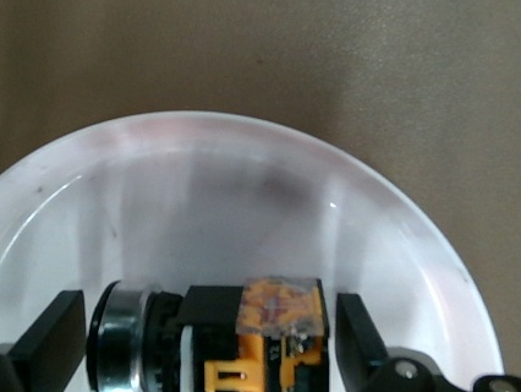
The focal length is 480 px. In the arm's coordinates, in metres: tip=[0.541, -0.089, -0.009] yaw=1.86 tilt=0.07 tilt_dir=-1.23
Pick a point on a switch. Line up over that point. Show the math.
Switch: at (256, 357)
Where the gripper would land: (215, 309)
Gap right in the image: about 0.017 m
Gap up in the image: about 0.007 m (measured in the arm's xy plane; from this camera angle, the point appears below the landing spot)
Image right, in the arm's axes = (cos(yaw), sin(yaw)) = (cos(1.86), sin(1.86)) = (-0.285, 0.958)
Image up, in the arm's axes = (-sin(yaw), cos(yaw)) = (-0.958, -0.285)
Move = gap right * image right + gap up * image up = 0.017 * (-0.285, 0.958) + 0.007 * (-0.958, -0.285) = (-0.012, 0.014) m
New position = tip + move = (0.541, -0.089) + (-0.012, 0.014) = (0.529, -0.075) m
Length of the move = sqrt((-0.012)^2 + 0.014^2) = 0.018 m
Lined up already (within 0.02 m)? 0.018 < 0.02, so yes
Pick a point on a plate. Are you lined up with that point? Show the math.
Plate: at (220, 185)
Where the gripper would land: (215, 309)
Gap right in the image: about 0.004 m
Gap up in the image: about 0.046 m
Image right, in the arm's axes = (cos(yaw), sin(yaw)) = (cos(1.86), sin(1.86)) = (-0.285, 0.958)
Image up, in the arm's axes = (-sin(yaw), cos(yaw)) = (-0.958, -0.285)
Move = gap right * image right + gap up * image up = 0.004 * (-0.285, 0.958) + 0.046 * (-0.958, -0.285) = (-0.045, -0.009) m
New position = tip + move = (0.541, -0.089) + (-0.045, -0.009) = (0.496, -0.098) m
Length of the move = sqrt((-0.045)^2 + (-0.009)^2) = 0.046 m
Lined up (within 0.02 m)? 0.046 >= 0.02, so no
